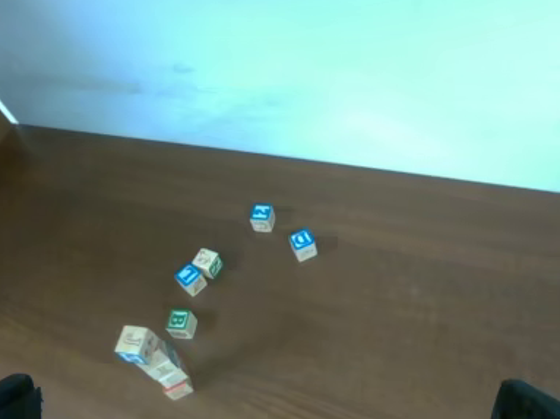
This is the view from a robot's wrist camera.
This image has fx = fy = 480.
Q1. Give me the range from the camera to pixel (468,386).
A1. Its depth is about 54.5 cm.

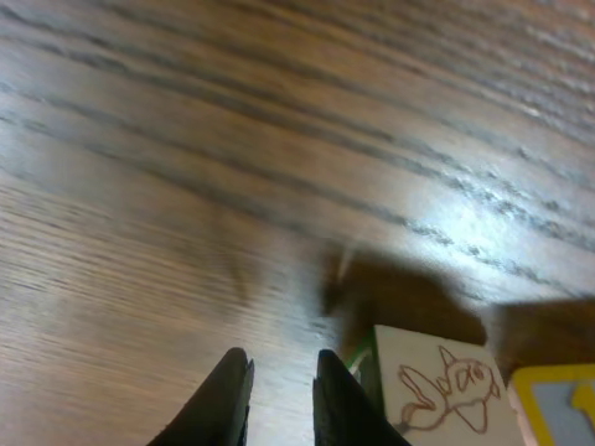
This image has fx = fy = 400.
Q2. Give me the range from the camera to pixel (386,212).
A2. Its depth is about 7.7 cm.

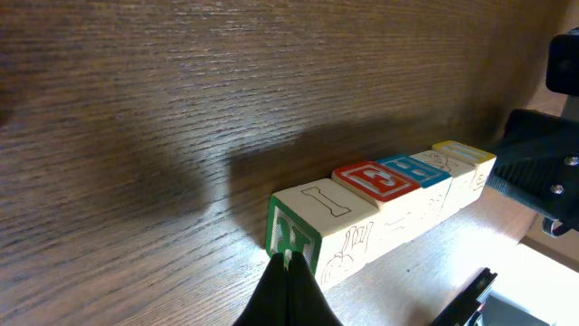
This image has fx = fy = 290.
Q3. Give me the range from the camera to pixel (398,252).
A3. Its depth is about 22.6 cm.

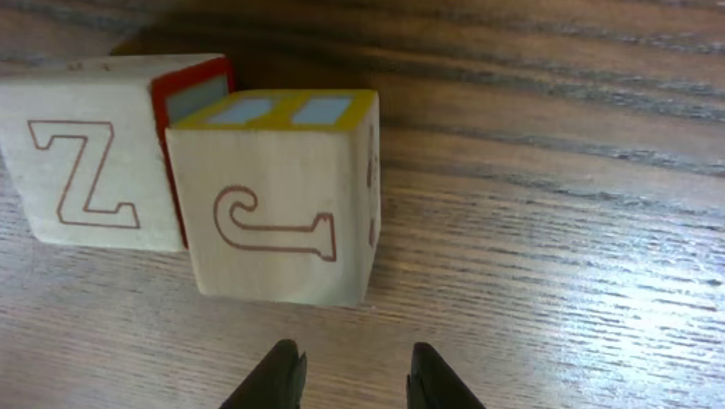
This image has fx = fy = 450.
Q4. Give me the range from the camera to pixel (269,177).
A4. Its depth is about 6.8 cm.

